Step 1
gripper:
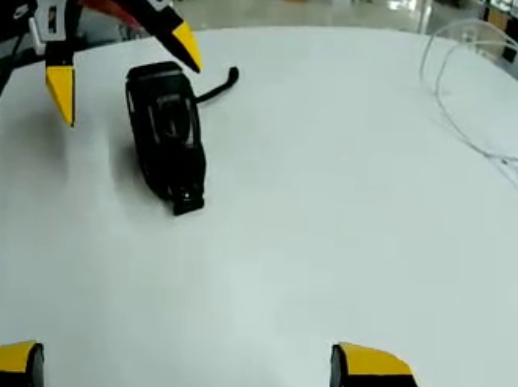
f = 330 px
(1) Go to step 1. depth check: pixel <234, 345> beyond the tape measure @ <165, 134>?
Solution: Nope
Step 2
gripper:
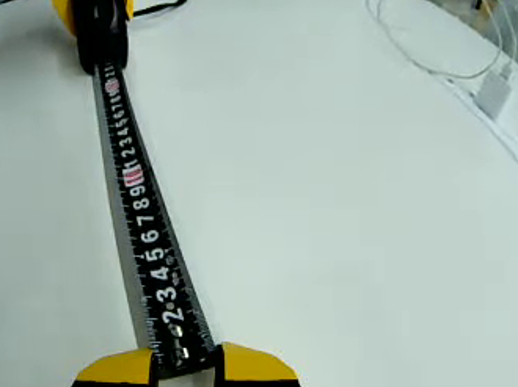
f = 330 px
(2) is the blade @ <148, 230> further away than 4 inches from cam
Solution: Yep
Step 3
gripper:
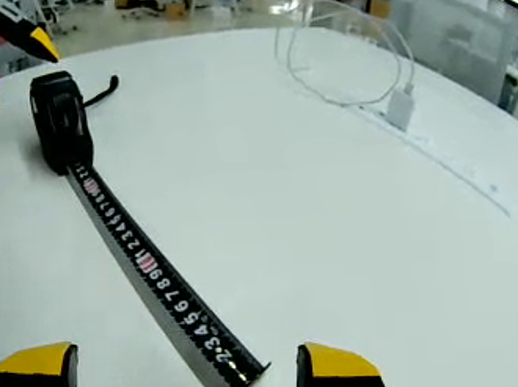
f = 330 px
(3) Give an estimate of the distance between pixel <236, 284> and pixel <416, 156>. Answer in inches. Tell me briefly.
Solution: Around 11.8 inches.
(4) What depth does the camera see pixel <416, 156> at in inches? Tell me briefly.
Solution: About 15.3 inches.
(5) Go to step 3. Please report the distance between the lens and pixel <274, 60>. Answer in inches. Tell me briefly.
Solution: Maybe 23.0 inches.
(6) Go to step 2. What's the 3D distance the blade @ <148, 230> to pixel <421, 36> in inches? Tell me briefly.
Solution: Roughly 21.1 inches.
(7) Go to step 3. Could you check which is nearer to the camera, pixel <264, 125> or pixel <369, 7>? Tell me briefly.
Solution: Looks like pixel <264, 125>.
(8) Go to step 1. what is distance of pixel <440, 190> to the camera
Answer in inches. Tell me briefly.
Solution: Somewhere near 11.3 inches.
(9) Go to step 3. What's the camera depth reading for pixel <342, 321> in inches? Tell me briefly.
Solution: I'd say 7.9 inches.
